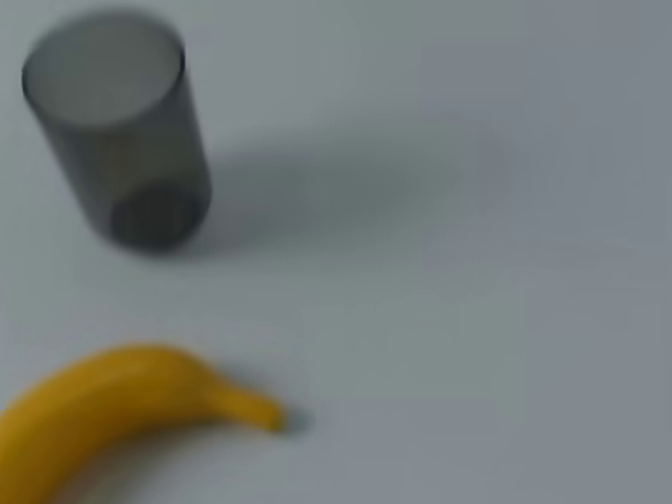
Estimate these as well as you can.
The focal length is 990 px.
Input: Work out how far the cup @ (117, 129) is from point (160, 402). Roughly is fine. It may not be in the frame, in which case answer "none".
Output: approx 11 cm
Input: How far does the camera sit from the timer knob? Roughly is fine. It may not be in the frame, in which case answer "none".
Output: none
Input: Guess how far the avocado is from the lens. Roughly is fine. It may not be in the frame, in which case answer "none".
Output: none
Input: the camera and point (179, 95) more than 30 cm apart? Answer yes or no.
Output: Yes
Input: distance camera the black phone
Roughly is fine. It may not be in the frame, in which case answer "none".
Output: none
